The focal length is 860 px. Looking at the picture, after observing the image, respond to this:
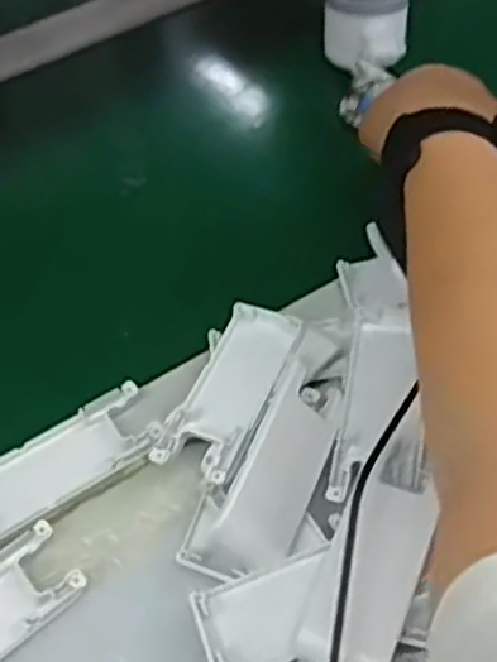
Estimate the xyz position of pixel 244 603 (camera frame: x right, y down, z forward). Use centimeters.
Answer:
(-0.3, 11.9, 39.3)

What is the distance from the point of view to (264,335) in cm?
46.0

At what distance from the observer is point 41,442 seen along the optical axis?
0.460 metres

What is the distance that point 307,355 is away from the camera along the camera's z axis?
45.6 centimetres

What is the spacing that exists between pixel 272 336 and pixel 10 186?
646mm

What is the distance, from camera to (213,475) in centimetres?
40.7

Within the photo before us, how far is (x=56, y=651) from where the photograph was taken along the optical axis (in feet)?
1.320

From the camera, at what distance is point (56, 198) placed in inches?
40.90

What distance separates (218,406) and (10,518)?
117 mm

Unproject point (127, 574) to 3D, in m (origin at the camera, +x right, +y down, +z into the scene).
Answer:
(-0.059, 0.115, 0.422)

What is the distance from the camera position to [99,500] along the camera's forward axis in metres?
0.440

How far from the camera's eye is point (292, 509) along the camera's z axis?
416 millimetres

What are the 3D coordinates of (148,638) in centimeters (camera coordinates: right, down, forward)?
(-4.7, 13.9, 40.5)

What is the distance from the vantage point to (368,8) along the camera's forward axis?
58.7 cm

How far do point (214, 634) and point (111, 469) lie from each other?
0.102 m
